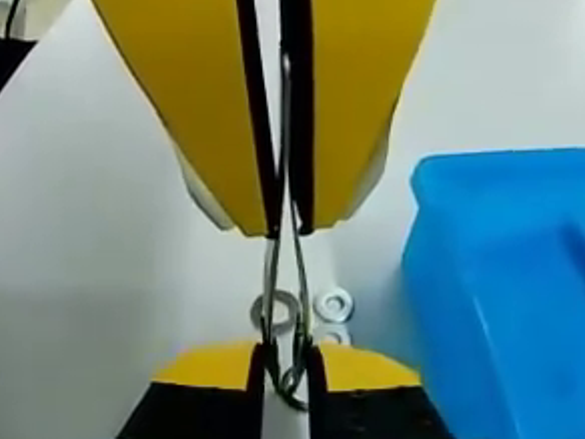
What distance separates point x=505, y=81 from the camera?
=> Maybe 289 mm.
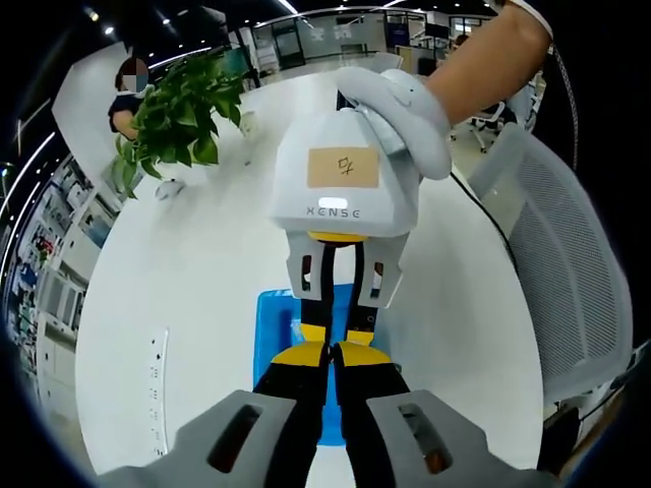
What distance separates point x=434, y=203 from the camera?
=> Maybe 331 mm.
